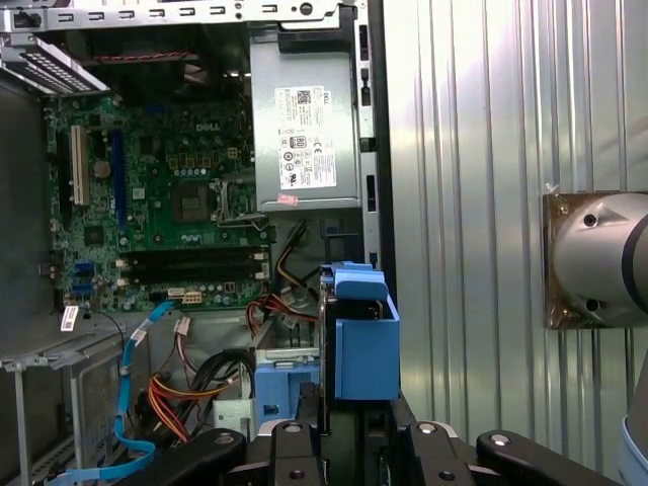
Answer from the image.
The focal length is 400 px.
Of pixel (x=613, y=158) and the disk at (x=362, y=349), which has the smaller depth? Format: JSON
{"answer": "disk at (x=362, y=349)"}

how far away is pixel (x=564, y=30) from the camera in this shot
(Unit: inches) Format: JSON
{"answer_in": 18.2}

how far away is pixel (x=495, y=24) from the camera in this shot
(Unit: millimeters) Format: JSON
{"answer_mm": 461}

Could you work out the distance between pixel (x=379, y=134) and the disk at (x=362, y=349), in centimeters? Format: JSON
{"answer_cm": 20.5}

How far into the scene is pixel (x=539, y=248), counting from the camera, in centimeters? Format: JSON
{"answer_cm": 46.6}

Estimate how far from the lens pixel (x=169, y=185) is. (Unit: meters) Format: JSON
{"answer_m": 0.442}

